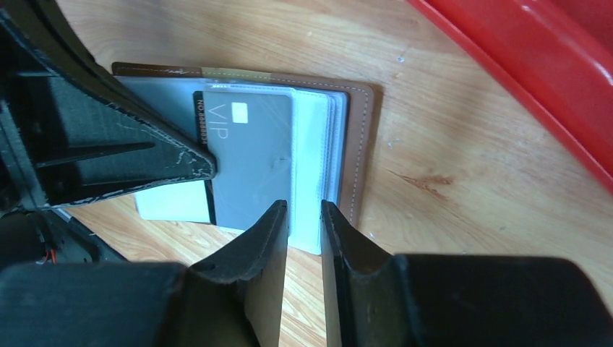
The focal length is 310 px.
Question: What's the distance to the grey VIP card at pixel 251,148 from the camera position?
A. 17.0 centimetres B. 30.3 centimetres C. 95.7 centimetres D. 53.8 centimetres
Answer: A

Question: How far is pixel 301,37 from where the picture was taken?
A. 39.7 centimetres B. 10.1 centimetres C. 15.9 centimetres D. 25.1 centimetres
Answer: C

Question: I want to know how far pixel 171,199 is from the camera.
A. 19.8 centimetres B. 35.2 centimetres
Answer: A

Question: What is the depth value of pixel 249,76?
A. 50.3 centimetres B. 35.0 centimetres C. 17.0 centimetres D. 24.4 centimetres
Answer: C

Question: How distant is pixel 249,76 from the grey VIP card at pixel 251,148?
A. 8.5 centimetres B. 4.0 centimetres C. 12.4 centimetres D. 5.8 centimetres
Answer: B

